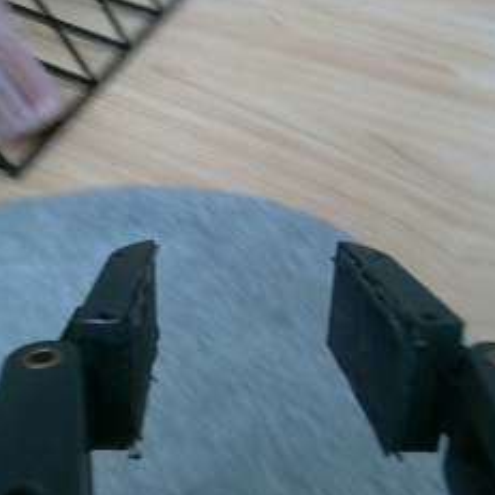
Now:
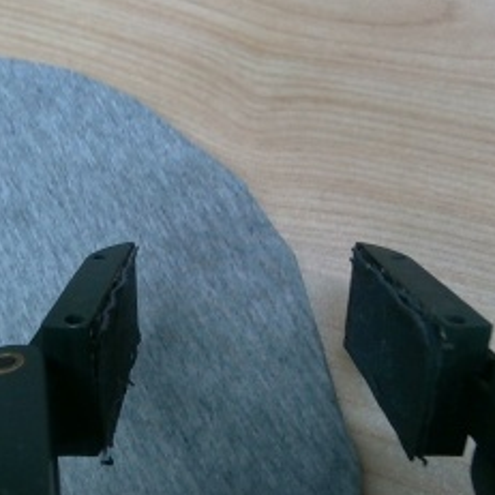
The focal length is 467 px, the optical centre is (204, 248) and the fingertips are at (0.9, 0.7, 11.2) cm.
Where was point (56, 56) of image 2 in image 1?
[297, 201]
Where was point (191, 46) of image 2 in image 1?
[385, 202]
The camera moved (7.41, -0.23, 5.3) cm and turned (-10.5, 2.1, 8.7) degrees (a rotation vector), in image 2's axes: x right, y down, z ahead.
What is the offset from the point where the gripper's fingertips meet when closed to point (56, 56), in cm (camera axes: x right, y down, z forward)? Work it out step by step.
Match in image 1: (297, 201)
Lens distortion: small
Corrected for the turn = (297, 201) rotated by (10.5, -2.1, -8.7) degrees = (268, 100)
Shift in x = 268 - 56 = 212 px
Pixels from centre = 268 - 204 = 64 px
Depth = (focal length * move right - pixels from centre * move ahead) / shift = (467 * 7.41 - 64 * 5.3) / 212 = (3460.47 - 339.2) / 212 = 3121.27 / 212 = 14.7 cm
Right of the camera = (x - centre x) * depth / focal length = (56 - 204) * 14.7 / 467 = -4.7 cm
Down from the camera = (y - centre y) * depth / focal length = (56 - 248) * 14.7 / 467 = -6.0 cm
From the fingertips = (right, down, depth) - fingertips = (-4.7, -6.0, 14.7) - (0.9, 0.7, 11.2) = (-5.6, -6.7, 3.5) cm
If I closed now, would that point be between the fingertips? no
